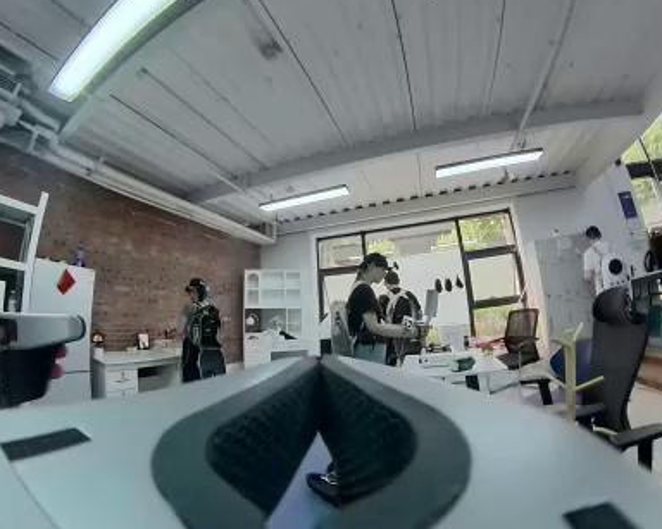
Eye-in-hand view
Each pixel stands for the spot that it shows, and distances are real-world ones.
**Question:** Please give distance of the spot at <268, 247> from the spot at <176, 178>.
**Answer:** 252 centimeters

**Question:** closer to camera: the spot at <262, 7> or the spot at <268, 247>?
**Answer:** the spot at <262, 7>

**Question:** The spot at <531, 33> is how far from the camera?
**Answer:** 120 centimeters

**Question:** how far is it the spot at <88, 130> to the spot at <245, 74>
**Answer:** 187 centimeters

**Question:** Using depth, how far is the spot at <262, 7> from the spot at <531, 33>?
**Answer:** 192 centimeters

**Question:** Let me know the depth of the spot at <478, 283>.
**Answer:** 424 centimeters

